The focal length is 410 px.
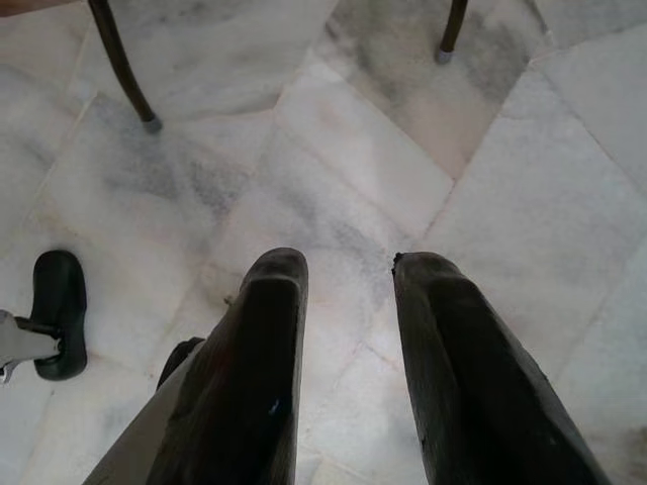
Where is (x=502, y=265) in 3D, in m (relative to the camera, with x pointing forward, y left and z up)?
(0.675, -0.300, -0.046)

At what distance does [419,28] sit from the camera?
0.646 meters

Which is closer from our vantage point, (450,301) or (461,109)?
(450,301)

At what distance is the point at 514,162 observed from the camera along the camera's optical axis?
66.5 cm

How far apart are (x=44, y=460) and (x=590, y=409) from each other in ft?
2.953

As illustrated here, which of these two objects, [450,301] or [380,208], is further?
[380,208]

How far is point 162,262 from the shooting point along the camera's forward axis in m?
0.639

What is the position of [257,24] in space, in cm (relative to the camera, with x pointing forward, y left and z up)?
(63.4, 10.2, 33.3)

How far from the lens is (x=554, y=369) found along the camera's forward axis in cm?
68.9

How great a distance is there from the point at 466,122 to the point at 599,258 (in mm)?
323

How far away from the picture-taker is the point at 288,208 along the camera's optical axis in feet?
2.118

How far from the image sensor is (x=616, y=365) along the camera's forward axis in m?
0.693

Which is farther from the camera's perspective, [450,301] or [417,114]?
[417,114]

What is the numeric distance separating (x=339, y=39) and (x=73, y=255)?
1.760 ft

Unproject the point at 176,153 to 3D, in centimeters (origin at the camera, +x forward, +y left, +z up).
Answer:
(63.6, 22.9, 13.2)

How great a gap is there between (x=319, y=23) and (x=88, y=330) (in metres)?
0.605

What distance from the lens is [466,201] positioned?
66.5 cm

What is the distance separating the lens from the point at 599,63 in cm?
66.6

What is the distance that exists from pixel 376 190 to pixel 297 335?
23.62 inches

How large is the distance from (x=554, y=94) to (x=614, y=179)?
0.174 m

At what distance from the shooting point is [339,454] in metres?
0.670
